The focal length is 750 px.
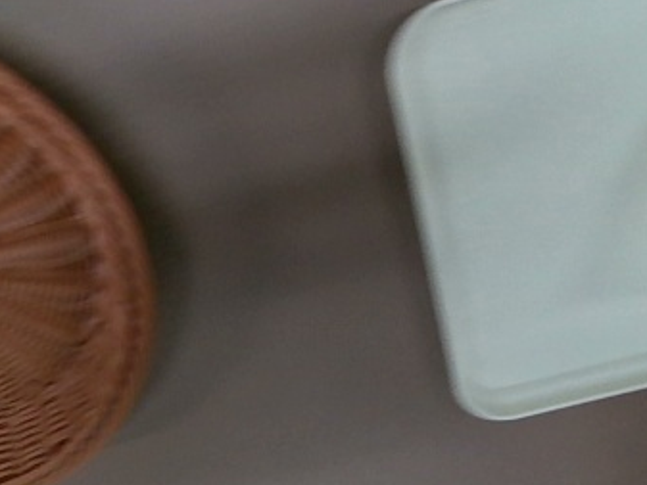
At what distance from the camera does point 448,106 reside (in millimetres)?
412

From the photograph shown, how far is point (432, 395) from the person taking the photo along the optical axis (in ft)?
1.593

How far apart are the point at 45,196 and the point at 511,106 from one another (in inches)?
10.18

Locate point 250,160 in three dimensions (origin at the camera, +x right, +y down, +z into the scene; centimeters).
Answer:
(-4.1, -4.6, 41.3)

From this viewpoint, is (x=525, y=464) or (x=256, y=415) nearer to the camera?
(x=256, y=415)

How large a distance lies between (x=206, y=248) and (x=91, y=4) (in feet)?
0.480

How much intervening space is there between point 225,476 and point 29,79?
285 mm

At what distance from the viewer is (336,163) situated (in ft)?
1.374

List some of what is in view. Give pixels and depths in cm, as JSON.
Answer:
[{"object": "tray", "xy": [507, 179], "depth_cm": 43.1}]

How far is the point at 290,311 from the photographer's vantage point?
0.452 meters

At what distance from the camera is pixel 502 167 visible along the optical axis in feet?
1.405

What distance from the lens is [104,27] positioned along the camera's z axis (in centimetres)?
37.9

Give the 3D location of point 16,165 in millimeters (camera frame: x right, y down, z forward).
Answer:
(-165, -41, 389)

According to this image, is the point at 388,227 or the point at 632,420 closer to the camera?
the point at 388,227

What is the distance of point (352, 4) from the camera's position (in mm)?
387

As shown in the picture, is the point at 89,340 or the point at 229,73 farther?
the point at 89,340

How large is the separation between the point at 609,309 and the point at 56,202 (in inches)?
13.18

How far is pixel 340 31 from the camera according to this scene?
0.391 m
